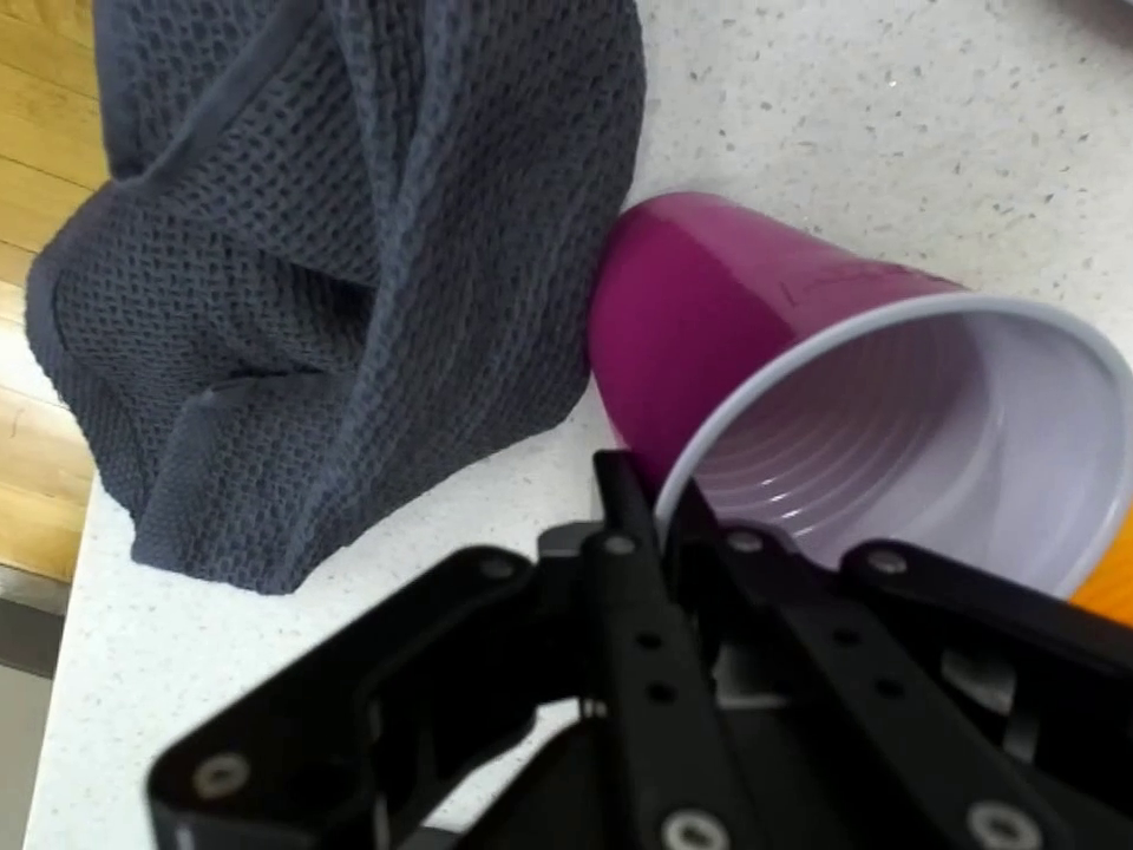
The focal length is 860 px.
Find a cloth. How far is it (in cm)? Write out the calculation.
Pixel: (307, 291)
Opposite edges: (27, 296), (588, 296)
Size in the image = 588 - 27 = 561 px
Physical size: about 15.5 cm
Depth = focal length * physical size / size in the image = 860 * 15.5 / 561 = 23.8 cm
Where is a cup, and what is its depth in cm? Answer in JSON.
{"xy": [842, 456], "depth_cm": 20.1}
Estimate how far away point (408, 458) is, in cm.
23.9
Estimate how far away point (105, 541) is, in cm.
31.5
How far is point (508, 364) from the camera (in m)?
0.225
